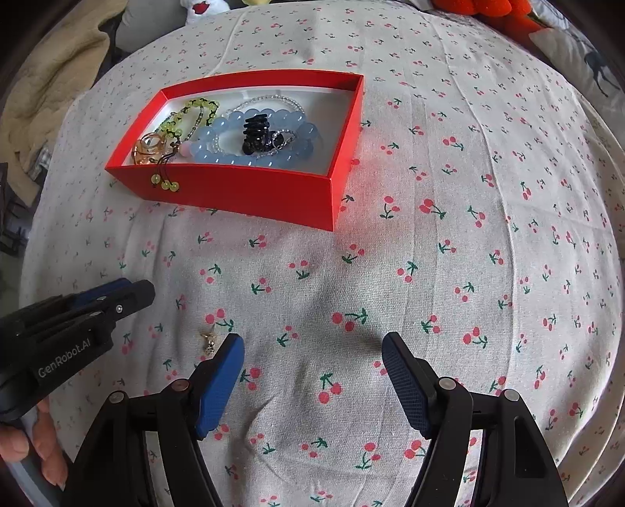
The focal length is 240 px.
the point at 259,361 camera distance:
5.2 inches.
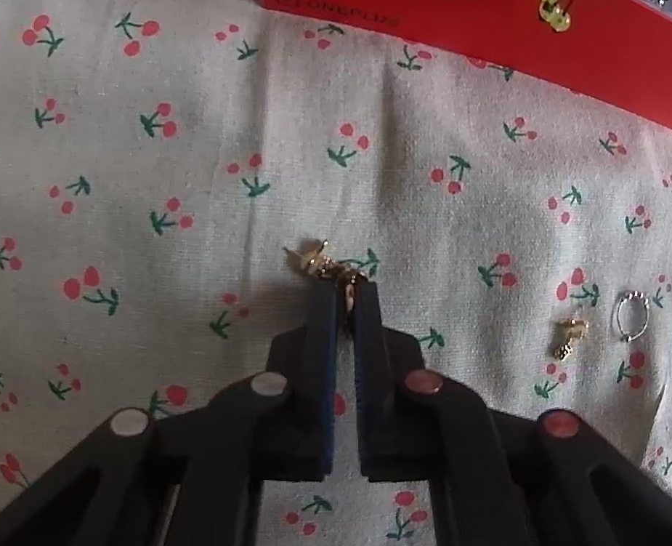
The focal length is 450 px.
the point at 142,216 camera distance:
4.7 inches.
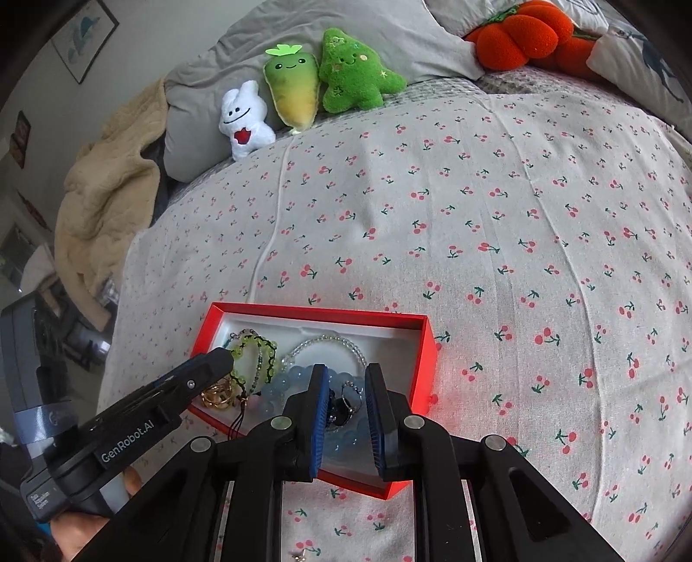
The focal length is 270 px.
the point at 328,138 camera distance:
12.5 inches.
